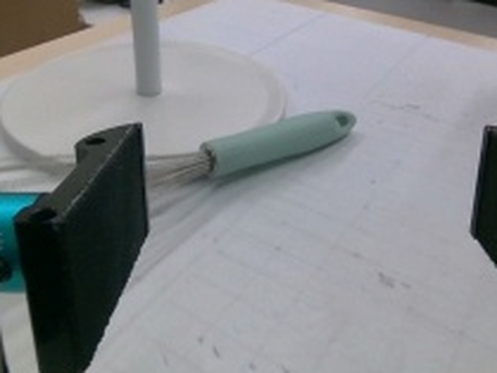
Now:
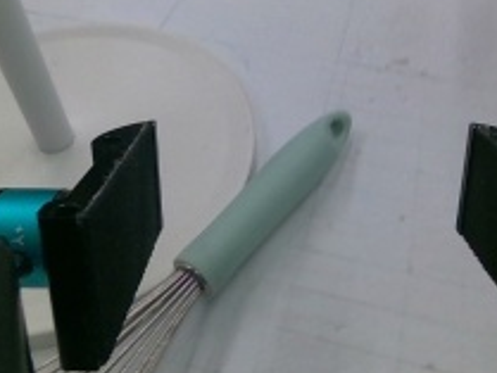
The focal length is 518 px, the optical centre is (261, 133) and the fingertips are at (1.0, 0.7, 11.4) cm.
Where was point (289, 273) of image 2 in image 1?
[276, 188]
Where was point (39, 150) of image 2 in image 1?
[136, 94]
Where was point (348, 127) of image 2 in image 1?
[352, 124]
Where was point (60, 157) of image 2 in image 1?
[149, 100]
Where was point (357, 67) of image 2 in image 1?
[377, 103]
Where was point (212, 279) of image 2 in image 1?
[222, 164]
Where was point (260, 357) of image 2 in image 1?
[237, 221]
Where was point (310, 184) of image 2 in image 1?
[313, 146]
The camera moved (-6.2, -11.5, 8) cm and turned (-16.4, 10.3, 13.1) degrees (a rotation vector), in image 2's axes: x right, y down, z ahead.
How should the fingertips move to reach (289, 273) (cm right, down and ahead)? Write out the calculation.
In image 1: (276, 188)
Lens distortion: small
With the camera's turn undone = (276, 188) rotated by (16.4, -10.3, -13.1) degrees = (177, 45)
Shift in y = 45 − 273 = -228 px
Pixels from centre = 45 − 133 = -88 px
Depth = (focal length × move down − pixels from centre × move ahead) ÷ shift = (518 × (-11.5) − (-88) × 8) ÷ (-228) = (-5957 − (-704)) ÷ (-228) = -5253 ÷ (-228) = 23.0 cm
Right of the camera = (x − centre x) × depth ÷ focal length = (289 − 261) × 23.0 ÷ 518 = 1.2 cm
Down from the camera = (y − centre y) × depth ÷ focal length = (273 − 133) × 23.0 ÷ 518 = 6.2 cm
Offset = (right, down, depth) − fingertips = (1.2, 6.2, 23.0) − (1.0, 0.7, 11.4) = (0.2, 5.5, 11.6) cm
If I closed now, would that point be between the fingertips? no
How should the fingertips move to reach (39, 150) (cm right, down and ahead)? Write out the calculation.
In image 1: (136, 94)
Lens distortion: small
With the camera's turn undone = (136, 94) rotated by (16.4, -10.3, -13.1) degrees = (-4, -24)
Shift in y = -24 − 150 = -174 px
Pixels from centre = -24 − 133 = -157 px
Depth = (focal length × move down − pixels from centre × move ahead) ÷ shift = (518 × (-11.5) − (-157) × 8) ÷ (-174) = (-5957 − (-1256)) ÷ (-174) = -4701 ÷ (-174) = 27.0 cm
Right of the camera = (x − centre x) × depth ÷ focal length = (39 − 261) × 27.0 ÷ 518 = -11.6 cm
Down from the camera = (y − centre y) × depth ÷ focal length = (150 − 133) × 27.0 ÷ 518 = 0.9 cm
Offset = (right, down, depth) − fingertips = (-11.6, 0.9, 27.0) − (1.0, 0.7, 11.4) = (-12.6, 0.2, 15.6) cm
If I closed now, would that point be between the fingertips? no
